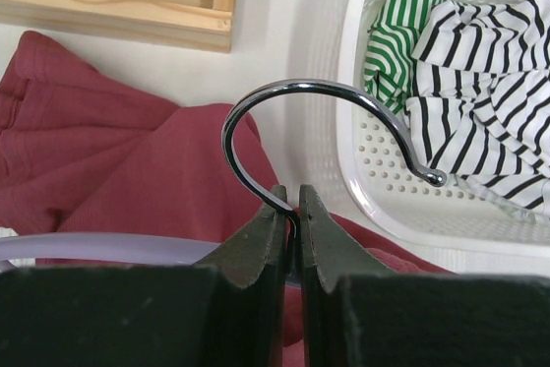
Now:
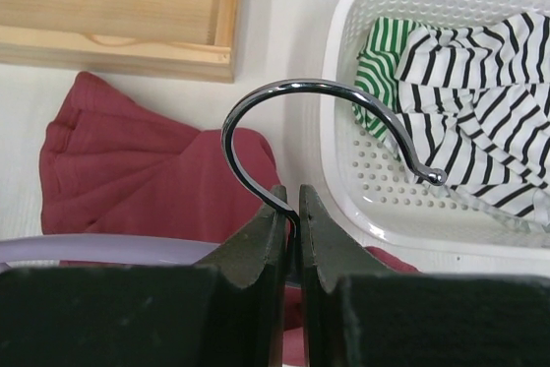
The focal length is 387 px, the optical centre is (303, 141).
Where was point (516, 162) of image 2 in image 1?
[528, 152]
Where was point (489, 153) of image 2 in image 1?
[502, 142]
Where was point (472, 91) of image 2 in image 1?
[494, 75]
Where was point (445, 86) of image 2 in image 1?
[467, 69]
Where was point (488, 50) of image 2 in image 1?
[514, 32]
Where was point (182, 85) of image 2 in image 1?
[170, 52]
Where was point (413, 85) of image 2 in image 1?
[434, 66]
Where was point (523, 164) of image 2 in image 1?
[536, 155]
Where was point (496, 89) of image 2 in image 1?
[516, 74]
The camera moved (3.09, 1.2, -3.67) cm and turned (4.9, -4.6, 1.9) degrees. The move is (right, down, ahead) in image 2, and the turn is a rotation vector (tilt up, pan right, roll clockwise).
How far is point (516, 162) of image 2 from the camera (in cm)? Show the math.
Same point in image 1: (528, 152)
Lens distortion: small
Corrected for the turn = (528, 152) rotated by (-4.9, 4.6, -1.9) degrees = (574, 178)
Shift in x = 574 - 516 = 58 px
Pixels from centre = 574 - 303 = 271 px
Depth = (focal length * move right - pixels from centre * move ahead) / shift = (387 * 3.09 - 271 * (-3.67)) / 58 = (1195.83 - (-994.57)) / 58 = 2190.4 / 58 = 37.8 cm
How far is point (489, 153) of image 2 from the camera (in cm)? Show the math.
Same point in image 1: (502, 142)
Lens distortion: small
Corrected for the turn = (502, 142) rotated by (-4.9, 4.6, -1.9) degrees = (544, 169)
Shift in x = 544 - 489 = 55 px
Pixels from centre = 544 - 303 = 241 px
Depth = (focal length * move right - pixels from centre * move ahead) / shift = (387 * 3.09 - 241 * (-3.67)) / 55 = (1195.83 - (-884.47)) / 55 = 2080.3 / 55 = 37.8 cm
